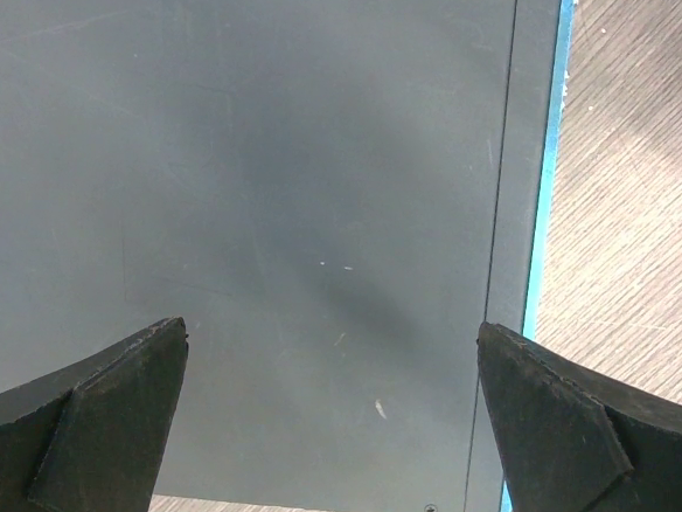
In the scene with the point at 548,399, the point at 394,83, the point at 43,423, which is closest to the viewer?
the point at 43,423

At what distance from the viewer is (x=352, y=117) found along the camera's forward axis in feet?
0.632

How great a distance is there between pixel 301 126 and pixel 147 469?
0.130 metres

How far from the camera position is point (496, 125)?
189mm

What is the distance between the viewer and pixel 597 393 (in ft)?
0.290

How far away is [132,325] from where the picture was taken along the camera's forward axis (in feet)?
0.701

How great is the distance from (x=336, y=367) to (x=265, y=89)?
11.4 cm

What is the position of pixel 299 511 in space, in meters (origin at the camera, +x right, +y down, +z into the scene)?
(-0.023, 0.139, 0.270)

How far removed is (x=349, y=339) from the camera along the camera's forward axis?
0.207 m

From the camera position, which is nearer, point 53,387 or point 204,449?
point 53,387

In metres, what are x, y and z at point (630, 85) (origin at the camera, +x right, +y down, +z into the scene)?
(0.127, -0.075, 0.223)

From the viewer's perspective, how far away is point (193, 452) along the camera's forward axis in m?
0.221

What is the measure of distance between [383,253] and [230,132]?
0.076m

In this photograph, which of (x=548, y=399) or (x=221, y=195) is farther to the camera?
(x=221, y=195)

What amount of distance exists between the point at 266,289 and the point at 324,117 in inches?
2.82

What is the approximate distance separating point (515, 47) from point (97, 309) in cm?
19.6

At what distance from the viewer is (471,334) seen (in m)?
0.203

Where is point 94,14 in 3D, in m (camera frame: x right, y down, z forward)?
(-0.095, -0.093, 0.194)

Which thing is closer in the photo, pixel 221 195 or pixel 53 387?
pixel 53 387

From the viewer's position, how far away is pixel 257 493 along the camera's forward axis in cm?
22.2

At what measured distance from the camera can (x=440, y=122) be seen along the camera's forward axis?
0.190 metres

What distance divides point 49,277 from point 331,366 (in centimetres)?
12.6

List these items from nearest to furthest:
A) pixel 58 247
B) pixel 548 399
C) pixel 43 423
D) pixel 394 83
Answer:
pixel 43 423, pixel 548 399, pixel 394 83, pixel 58 247
